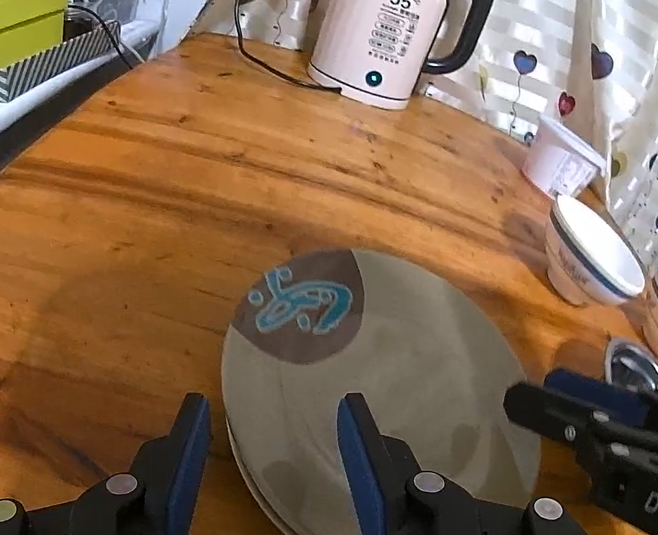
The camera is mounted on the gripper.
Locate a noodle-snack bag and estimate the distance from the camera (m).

There isn't a noodle-snack bag in this view.

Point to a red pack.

No red pack in view, so I can't say.

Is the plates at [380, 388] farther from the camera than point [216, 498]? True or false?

True

